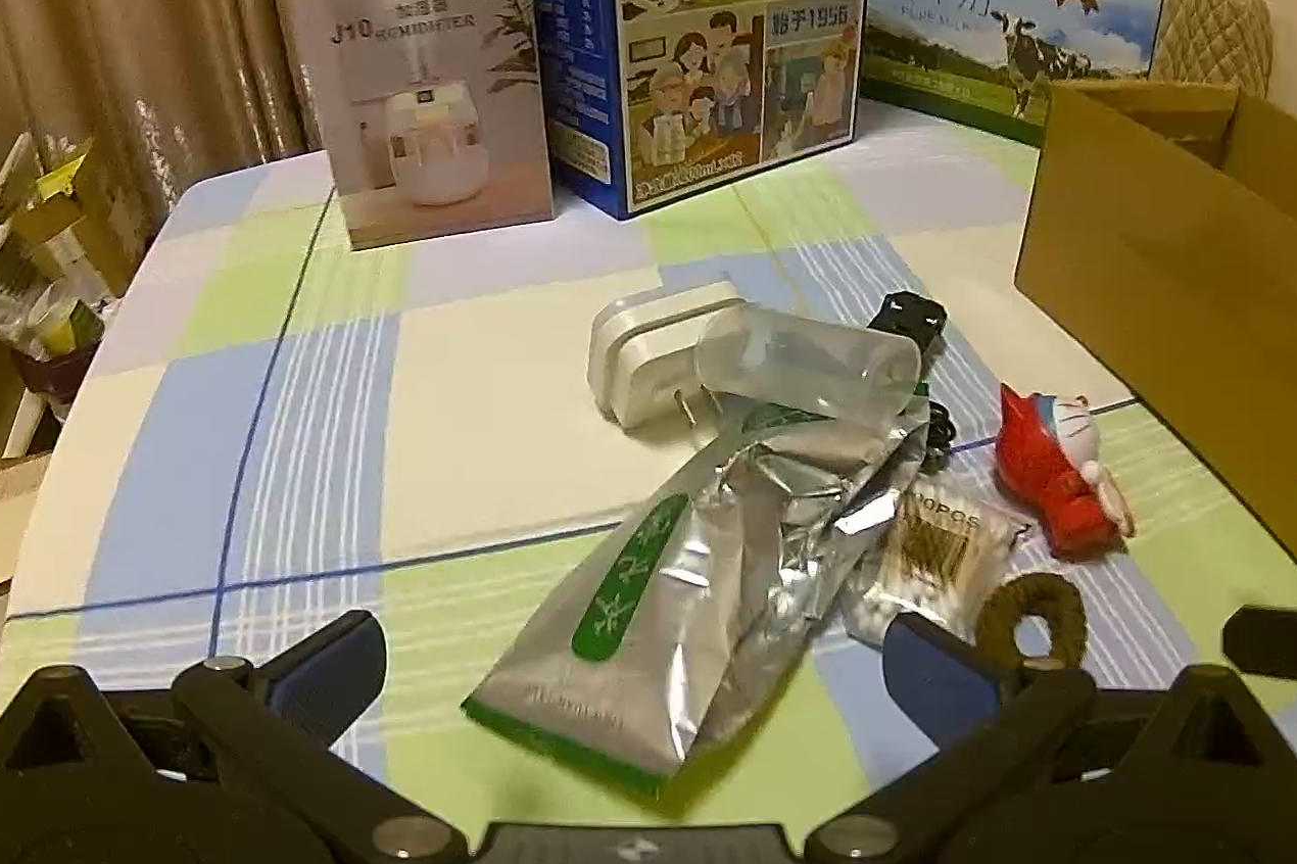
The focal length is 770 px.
**5.5 inches wide hole, the foil packet located at (670, 636) pass or not
Return a boolean.**
true

**Who's farther from the camera here, the red cat figurine or the foil packet located at (670, 636)? Tell me briefly.**
That would be the red cat figurine.

